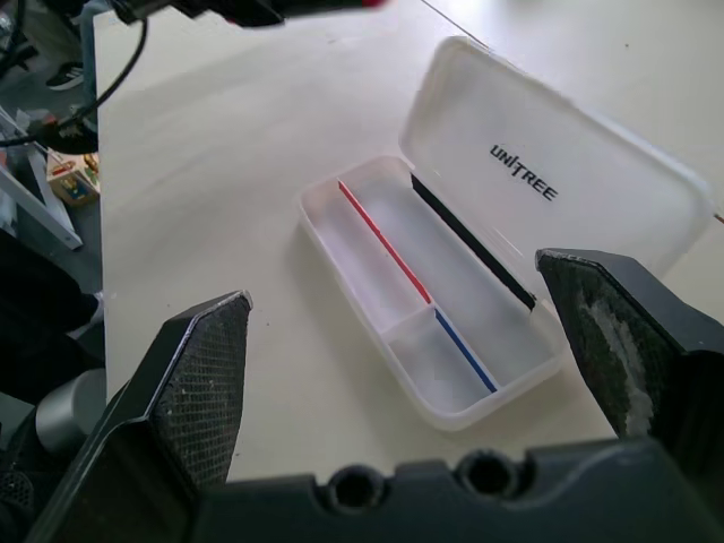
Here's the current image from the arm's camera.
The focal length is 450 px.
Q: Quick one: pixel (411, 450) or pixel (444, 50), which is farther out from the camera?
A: pixel (444, 50)
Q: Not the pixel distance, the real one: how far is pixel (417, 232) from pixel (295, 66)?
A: 0.267 meters
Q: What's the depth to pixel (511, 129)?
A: 0.248 meters
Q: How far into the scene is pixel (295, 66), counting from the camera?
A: 0.462 meters
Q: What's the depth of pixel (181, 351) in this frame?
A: 0.071 meters
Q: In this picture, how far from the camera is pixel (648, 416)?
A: 0.066 meters
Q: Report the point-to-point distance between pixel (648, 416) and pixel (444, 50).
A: 0.271 meters
